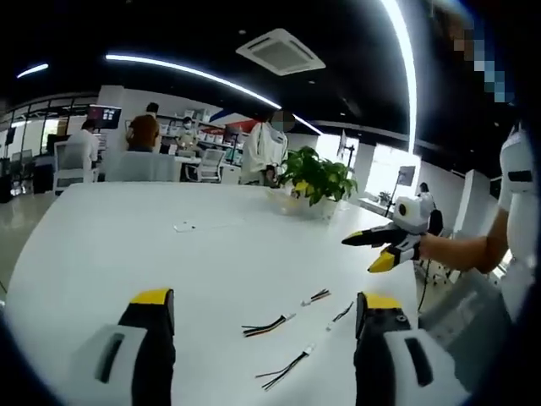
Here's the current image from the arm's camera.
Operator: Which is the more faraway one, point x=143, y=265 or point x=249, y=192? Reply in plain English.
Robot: Point x=249, y=192 sits farther back.
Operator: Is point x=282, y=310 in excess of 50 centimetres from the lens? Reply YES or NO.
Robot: NO.
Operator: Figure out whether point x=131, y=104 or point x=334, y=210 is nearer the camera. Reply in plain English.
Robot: Point x=334, y=210 is nearer the lens.
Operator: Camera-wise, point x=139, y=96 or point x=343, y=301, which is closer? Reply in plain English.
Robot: Point x=343, y=301 is closer.
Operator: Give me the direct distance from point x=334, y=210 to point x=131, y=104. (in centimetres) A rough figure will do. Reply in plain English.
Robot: Straight line: 566 centimetres.
